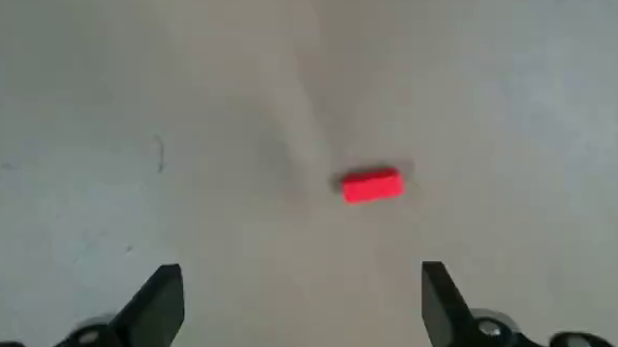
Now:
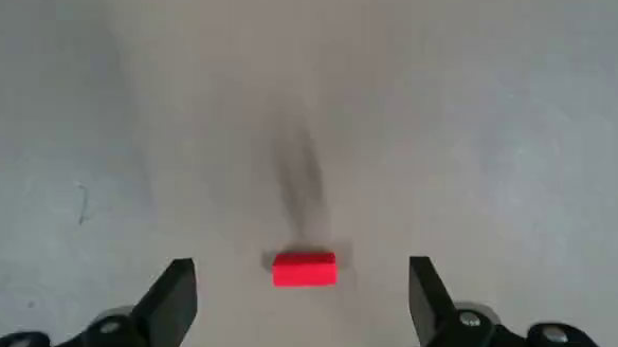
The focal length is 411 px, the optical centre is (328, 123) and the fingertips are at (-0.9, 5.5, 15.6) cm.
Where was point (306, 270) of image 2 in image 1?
[374, 184]
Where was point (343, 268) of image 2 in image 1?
[408, 180]
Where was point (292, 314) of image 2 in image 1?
[364, 229]
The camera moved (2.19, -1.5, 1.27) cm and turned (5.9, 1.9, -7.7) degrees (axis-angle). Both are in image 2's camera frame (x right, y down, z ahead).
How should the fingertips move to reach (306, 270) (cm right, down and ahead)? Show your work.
Match in image 1: (374, 184)
Lens distortion: small
Corrected for the turn = (374, 184) rotated by (-5.9, -1.9, 7.7) degrees = (350, 233)
Parallax in x = 350 − 306 = 44 px
Pixels from centre = 350 − 328 = 22 px
Depth = (focal length × move right − pixels from centre × move ahead) / parallax = (411 × 2.19 − 22 × 1.27) / 44 = (900.09 − 27.94) / 44 = 872.15 / 44 = 19.8 cm
Right of the camera = (x − centre x) × depth / focal length = (306 − 328) × 19.8 / 411 = -1.1 cm
Down from the camera = (y − centre y) × depth / focal length = (270 − 123) × 19.8 / 411 = 7.1 cm
Offset = (right, down, depth) − fingertips = (-1.1, 7.1, 19.8) − (-0.9, 5.5, 15.6) = (-0.2, 1.6, 4.2) cm
Would the fingertips close on that exact spot? no
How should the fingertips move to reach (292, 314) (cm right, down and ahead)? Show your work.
Match in image 1: (364, 229)
Lens distortion: small
Corrected for the turn = (364, 229) rotated by (-5.9, -1.9, 7.7) degrees = (333, 278)
Parallax in x = 333 − 292 = 41 px
Pixels from centre = 333 − 328 = 5 px
Depth = (focal length × move right − pixels from centre × move ahead) / parallax = (411 × 2.19 − 5 × 1.27) / 41 = (900.09 − 6.35) / 41 = 893.74 / 41 = 21.8 cm
Right of the camera = (x − centre x) × depth / focal length = (292 − 328) × 21.8 / 411 = -1.9 cm
Down from the camera = (y − centre y) × depth / focal length = (314 − 123) × 21.8 / 411 = 10.1 cm
Offset = (right, down, depth) − fingertips = (-1.9, 10.1, 21.8) − (-0.9, 5.5, 15.6) = (-1.0, 4.6, 6.2) cm
Would the fingertips close on that exact spot? no
